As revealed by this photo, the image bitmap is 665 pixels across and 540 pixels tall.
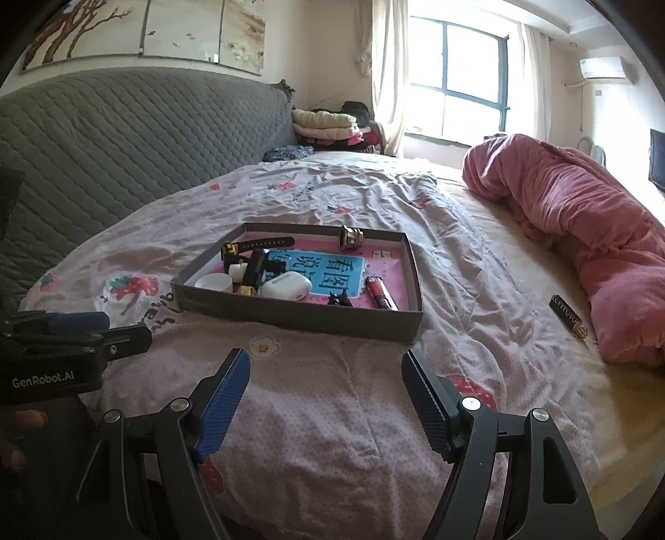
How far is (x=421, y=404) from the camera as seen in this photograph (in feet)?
0.282

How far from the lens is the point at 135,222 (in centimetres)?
52.8

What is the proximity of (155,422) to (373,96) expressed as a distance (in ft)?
9.772

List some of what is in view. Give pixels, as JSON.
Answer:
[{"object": "pink quilt", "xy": [582, 216]}]

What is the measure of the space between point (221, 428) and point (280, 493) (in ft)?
0.378

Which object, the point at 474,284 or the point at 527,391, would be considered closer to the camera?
the point at 527,391

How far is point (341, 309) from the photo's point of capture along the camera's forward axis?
0.819ft

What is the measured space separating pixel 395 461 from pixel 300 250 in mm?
347

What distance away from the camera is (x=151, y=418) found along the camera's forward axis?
0.064 metres

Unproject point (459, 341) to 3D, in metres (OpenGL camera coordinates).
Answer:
(0.147, -0.063, -0.257)

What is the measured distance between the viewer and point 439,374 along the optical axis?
219 millimetres

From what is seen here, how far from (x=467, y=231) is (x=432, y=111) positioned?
3.235 meters

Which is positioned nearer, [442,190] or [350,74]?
[442,190]

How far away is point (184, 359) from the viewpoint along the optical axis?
0.230 metres

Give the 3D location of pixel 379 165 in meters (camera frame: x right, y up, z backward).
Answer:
(0.278, 0.649, -1.265)

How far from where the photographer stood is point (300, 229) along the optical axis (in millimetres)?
457

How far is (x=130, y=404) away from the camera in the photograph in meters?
0.177

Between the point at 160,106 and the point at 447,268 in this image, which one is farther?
the point at 160,106
